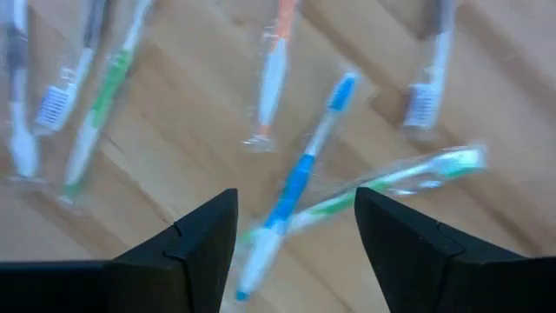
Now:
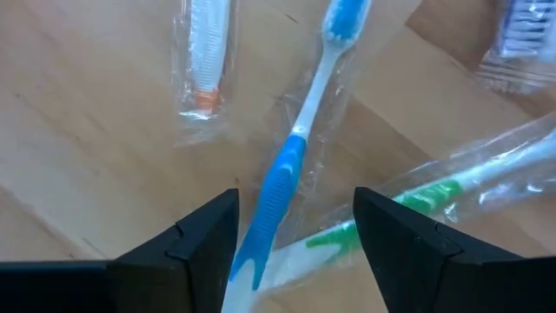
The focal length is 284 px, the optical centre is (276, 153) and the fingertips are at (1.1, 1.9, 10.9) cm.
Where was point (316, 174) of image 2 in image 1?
[316, 175]
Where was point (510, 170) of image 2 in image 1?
[410, 176]
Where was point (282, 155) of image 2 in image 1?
[300, 164]
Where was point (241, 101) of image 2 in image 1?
[281, 133]
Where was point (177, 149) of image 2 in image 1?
[242, 155]
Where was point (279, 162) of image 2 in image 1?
[298, 168]
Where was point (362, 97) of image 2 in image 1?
[345, 137]
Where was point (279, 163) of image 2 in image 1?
[298, 169]
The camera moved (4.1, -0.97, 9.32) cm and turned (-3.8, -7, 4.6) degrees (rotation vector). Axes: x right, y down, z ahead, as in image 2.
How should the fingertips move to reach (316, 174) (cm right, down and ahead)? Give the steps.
Match in image 1: (316, 175)
Lens distortion: small
Corrected for the turn = (316, 175) rotated by (3.8, 7, -4.6) degrees = (353, 152)
Shift in x = 353 - 316 = 37 px
Pixels from centre = 353 - 276 = 77 px
Depth = (focal length * move right - pixels from centre * move ahead) / shift = (284 * 4.1 - 77 * 9.32) / 37 = (1164.4 - 717.64) / 37 = 446.76 / 37 = 12.1 cm
Right of the camera = (x - centre x) * depth / focal length = (316 - 276) * 12.1 / 284 = 1.7 cm
Down from the camera = (y - centre y) * depth / focal length = (174 - 153) * 12.1 / 284 = 0.9 cm
Offset = (right, down, depth) - fingertips = (1.7, 0.9, 12.1) - (1.1, 1.9, 10.9) = (0.6, -1.0, 1.2) cm
Is that point where the fingertips would close? maybe
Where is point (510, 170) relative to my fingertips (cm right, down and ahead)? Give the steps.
Match in image 1: (410, 176)
Lens distortion: small
Corrected for the turn = (410, 176) rotated by (3.8, 7, -4.6) degrees = (456, 145)
Shift in x = 456 - 510 = -54 px
Pixels from centre = 456 - 276 = 180 px
Depth = (focal length * move right - pixels from centre * move ahead) / shift = (284 * 4.1 - 180 * 9.32) / (-54) = (1164.4 - 1677.6) / (-54) = -513.2 / (-54) = 9.5 cm
Right of the camera ≈ 8.0 cm
Down from the camera ≈ 0.6 cm
Offset = (right, down, depth) - fingertips = (8.0, 0.6, 9.5) - (1.1, 1.9, 10.9) = (6.9, -1.3, -1.4) cm
Is that point where the fingertips would close? no
